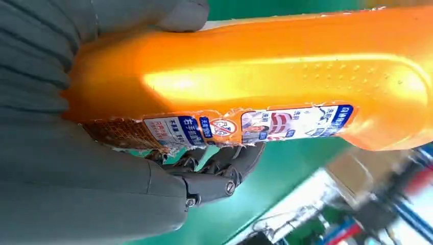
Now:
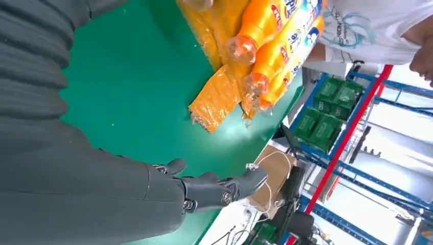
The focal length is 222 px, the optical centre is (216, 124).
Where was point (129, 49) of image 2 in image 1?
out of view
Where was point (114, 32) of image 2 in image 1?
out of view
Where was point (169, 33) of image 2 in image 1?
out of view
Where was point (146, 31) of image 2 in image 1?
out of view
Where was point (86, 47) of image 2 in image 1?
out of view
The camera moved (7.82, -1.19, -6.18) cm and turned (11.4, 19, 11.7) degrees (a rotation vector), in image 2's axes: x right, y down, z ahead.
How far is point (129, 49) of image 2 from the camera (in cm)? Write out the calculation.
In image 1: out of view, so can't triangulate
Depth: about 29.8 cm
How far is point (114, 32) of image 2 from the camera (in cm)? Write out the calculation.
In image 1: out of view, so can't triangulate
Depth: about 27.5 cm
